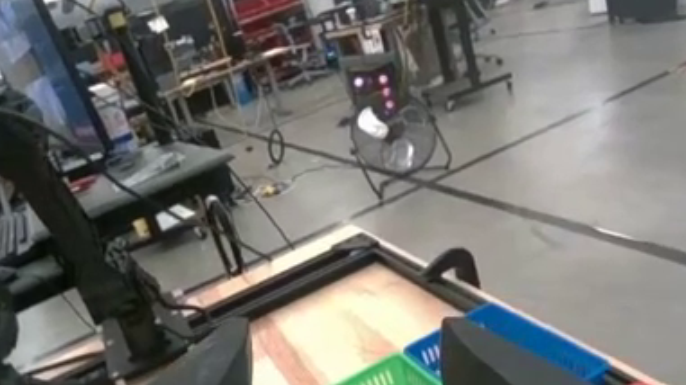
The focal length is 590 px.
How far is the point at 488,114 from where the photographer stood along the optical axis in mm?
4448

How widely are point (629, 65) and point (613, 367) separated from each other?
4573mm

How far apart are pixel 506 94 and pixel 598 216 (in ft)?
7.694

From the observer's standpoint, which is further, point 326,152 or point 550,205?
point 326,152

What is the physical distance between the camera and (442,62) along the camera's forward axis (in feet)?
16.103

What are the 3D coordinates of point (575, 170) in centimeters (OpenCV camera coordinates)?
(120.1, -11.1, 316.7)

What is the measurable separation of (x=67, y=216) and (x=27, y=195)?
5.3 cm

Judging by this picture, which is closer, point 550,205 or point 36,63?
point 36,63

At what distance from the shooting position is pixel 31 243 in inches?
45.65

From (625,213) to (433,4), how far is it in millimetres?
2604

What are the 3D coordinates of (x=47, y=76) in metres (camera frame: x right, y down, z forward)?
(-0.568, -0.224, 1.089)

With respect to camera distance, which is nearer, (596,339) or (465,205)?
(596,339)

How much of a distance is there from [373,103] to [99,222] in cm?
274.8

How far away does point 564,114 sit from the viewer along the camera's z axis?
3.957 m

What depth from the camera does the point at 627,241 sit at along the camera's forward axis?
239.7 cm

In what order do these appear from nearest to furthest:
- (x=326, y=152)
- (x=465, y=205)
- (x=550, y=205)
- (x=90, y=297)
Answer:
(x=90, y=297)
(x=550, y=205)
(x=465, y=205)
(x=326, y=152)

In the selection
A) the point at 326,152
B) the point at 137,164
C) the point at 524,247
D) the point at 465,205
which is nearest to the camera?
the point at 137,164

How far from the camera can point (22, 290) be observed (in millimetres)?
1061

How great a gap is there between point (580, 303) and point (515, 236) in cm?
60.4

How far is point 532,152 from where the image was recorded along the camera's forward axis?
3579mm

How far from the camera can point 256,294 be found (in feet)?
2.888

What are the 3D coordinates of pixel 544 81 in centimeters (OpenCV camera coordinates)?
(156.9, -86.0, 480.5)

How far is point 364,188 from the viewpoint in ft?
12.481
